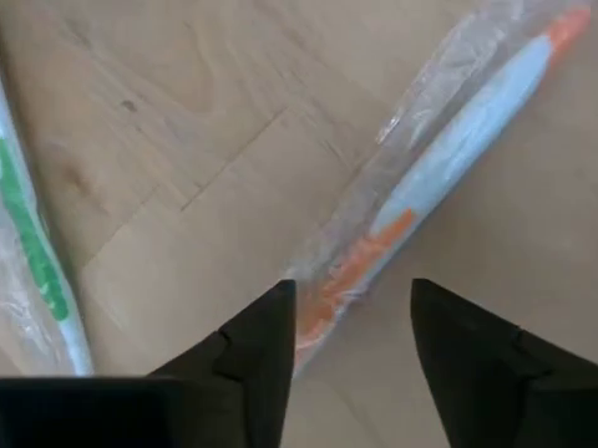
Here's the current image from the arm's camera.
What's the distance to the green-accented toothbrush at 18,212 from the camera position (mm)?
141 mm
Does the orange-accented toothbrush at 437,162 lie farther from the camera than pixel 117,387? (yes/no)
yes
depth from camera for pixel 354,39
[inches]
4.3 in
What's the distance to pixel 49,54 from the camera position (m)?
0.132 m
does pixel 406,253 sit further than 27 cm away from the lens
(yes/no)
no
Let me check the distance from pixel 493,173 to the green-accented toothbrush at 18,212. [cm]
15.3 cm
